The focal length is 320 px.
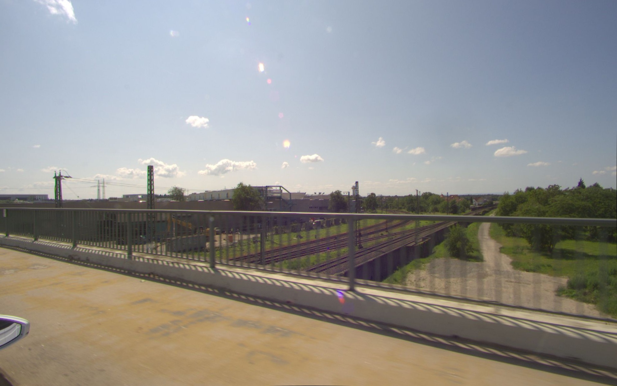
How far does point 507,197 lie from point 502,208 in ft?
9.21

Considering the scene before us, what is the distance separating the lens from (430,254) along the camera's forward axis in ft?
186

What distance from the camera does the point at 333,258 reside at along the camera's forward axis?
5314cm

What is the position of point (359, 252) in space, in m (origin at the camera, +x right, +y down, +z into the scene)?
(9.02, 9.23, 56.71)

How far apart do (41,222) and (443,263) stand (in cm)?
4569

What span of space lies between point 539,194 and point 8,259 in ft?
298

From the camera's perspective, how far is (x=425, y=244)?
176ft

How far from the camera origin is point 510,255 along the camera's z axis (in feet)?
167

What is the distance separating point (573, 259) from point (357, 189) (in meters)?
35.5

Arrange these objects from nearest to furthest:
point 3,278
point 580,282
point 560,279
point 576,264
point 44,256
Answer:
1. point 3,278
2. point 44,256
3. point 580,282
4. point 560,279
5. point 576,264

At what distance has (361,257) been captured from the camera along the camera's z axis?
52213mm

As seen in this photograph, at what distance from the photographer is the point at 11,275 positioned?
19.0ft

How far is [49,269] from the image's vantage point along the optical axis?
6.22m

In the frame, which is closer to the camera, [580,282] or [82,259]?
[82,259]

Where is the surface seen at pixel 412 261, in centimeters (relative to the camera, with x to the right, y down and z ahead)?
(1482, 862, 4501)

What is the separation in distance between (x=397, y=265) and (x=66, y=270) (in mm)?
44743

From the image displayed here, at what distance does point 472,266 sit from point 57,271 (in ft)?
154

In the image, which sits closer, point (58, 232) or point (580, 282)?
point (58, 232)

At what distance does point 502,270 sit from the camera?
41.0m

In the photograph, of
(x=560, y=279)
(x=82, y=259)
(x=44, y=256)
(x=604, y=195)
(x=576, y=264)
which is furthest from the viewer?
(x=604, y=195)

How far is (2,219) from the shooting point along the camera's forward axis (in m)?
10.8

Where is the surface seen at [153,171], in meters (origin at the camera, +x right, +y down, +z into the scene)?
(-14.75, -2.46, 29.98)

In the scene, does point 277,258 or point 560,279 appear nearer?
point 560,279
